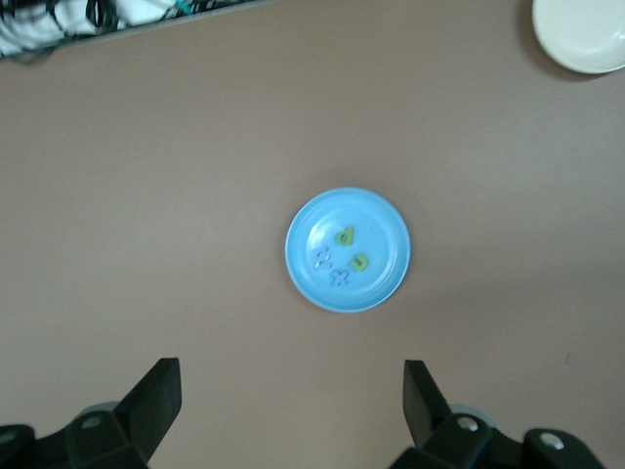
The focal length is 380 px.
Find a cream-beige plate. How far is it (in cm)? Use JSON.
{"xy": [585, 34], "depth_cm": 60.6}
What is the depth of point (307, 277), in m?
0.627
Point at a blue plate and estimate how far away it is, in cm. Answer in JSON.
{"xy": [376, 221], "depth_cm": 62.5}
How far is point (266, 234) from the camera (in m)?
0.641
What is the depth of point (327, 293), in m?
0.627
